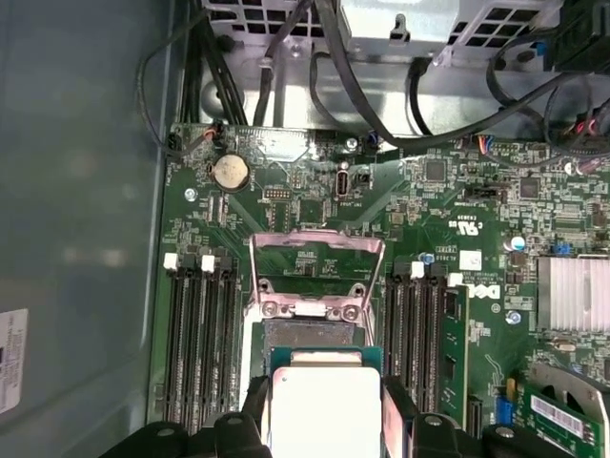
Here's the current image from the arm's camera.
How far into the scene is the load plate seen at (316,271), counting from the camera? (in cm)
About 22.4 centimetres.
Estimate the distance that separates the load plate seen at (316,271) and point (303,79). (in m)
About 0.125 metres.
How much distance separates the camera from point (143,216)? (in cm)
About 20.5 centimetres.
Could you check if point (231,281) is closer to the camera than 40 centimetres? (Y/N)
Y.
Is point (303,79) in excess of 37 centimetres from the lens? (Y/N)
N.
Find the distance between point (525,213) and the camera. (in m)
About 0.228 metres.
